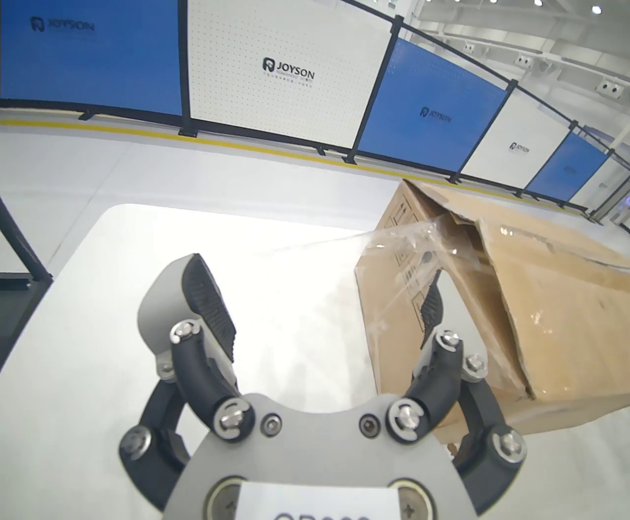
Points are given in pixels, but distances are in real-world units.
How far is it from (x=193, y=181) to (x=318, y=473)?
1.70m

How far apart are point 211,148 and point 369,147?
149.6cm

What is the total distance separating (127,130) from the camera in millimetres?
1649

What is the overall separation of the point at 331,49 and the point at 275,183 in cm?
111.7

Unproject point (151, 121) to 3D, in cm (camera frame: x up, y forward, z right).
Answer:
(109.9, 178.6, -135.9)

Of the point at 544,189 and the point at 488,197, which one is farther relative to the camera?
the point at 544,189

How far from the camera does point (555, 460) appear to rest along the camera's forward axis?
9.61 inches

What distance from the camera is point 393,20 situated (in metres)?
1.65

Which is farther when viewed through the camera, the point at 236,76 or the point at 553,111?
the point at 553,111

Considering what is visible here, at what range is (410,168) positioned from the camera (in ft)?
8.84

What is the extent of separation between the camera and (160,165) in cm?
146.6

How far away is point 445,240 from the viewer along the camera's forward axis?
0.738ft

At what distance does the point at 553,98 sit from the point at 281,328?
14.152 feet

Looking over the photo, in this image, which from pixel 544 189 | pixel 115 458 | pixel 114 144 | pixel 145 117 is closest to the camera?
pixel 115 458

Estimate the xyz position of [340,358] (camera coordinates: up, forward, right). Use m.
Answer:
(-0.115, 0.273, 0.022)

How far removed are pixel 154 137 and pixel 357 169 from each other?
5.668ft

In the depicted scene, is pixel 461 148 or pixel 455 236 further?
pixel 461 148

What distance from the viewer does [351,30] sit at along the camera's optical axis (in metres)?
1.65

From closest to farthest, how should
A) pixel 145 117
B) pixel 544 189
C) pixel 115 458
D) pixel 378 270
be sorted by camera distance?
pixel 115 458 → pixel 378 270 → pixel 145 117 → pixel 544 189

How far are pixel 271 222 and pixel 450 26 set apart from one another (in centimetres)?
350.1

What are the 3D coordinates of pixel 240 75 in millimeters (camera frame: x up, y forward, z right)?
(1386, 1697, -612)

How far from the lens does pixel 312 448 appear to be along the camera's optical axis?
5.3cm

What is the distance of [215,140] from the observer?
6.295 ft
